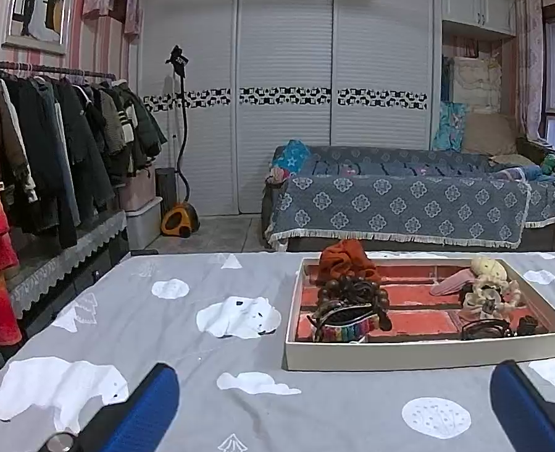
Is the gap between the camera and the shallow white tray near (431, 350) smaller than 0.6 m?
Yes
From where this photo was taken, how far away is the point at (216, 17), in m? No need to be exact.
Around 3.4 m
How far does the camera sit from the point at (186, 38), in m? No need to be exact.
Around 3.4 m
I need to know which of the point at (265, 164) and the point at (27, 187) is farther from the camera.
The point at (265, 164)
Of the point at (290, 188) and the point at (320, 365), which lies nearer to the camera?
The point at (320, 365)
Depth estimate for the point at (250, 234), please. Use m. No need to be exact.
Around 3.3 m
Measure the straight-line distance from the shallow white tray near (431, 350) to the point at (27, 187). Use m. No need to be exact.
Around 1.5 m
